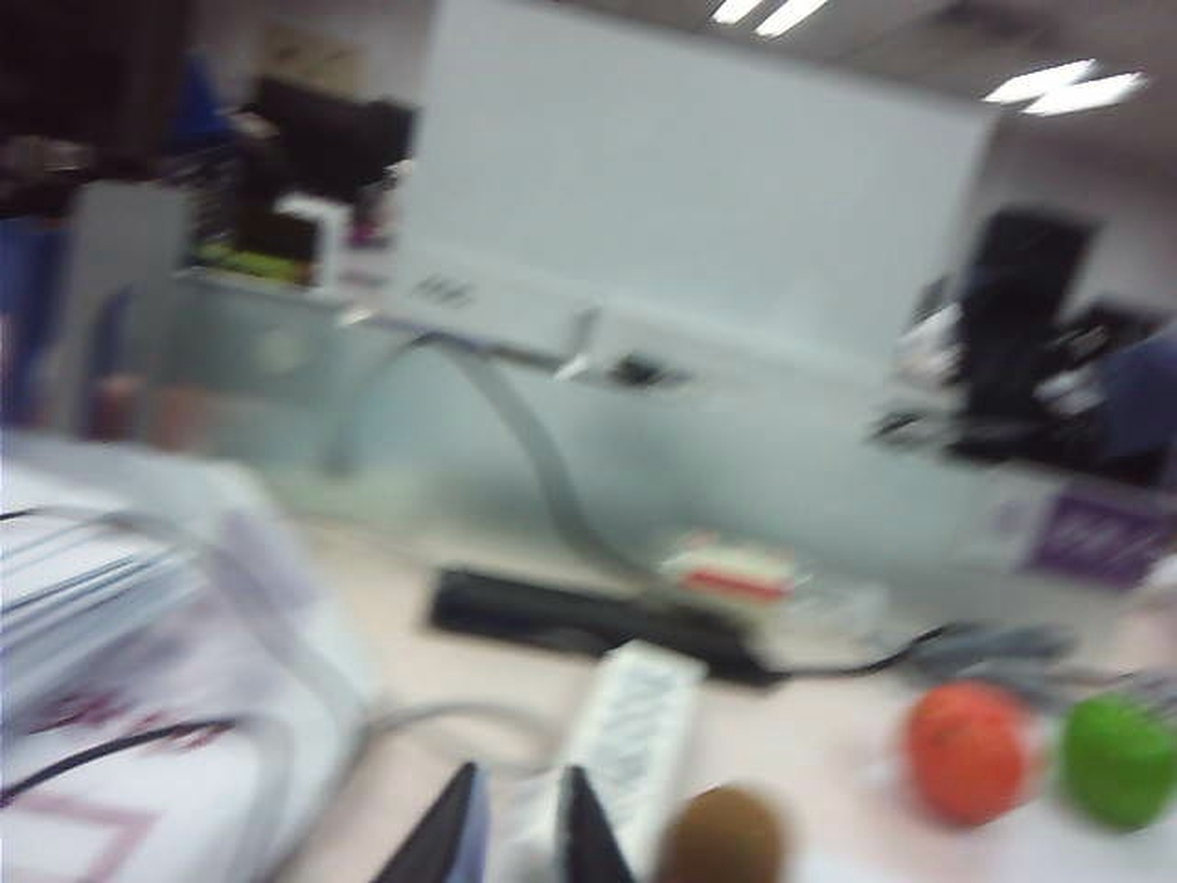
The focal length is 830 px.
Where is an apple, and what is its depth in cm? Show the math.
Pixel: (1115, 762)
Opposite edges: (1117, 687), (1117, 830)
Apparent span = 830 − 687 = 143 px
True span ≈ 9.2 cm
Distance = focal length × true span / apparent span = 830 × 9.2 / 143 = 53.4 cm
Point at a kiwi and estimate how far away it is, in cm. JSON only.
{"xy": [723, 836], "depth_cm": 37.5}
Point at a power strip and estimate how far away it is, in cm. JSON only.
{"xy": [635, 716], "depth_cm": 46.6}
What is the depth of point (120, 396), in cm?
60.9
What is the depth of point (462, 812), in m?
0.084
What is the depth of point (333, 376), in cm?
66.3
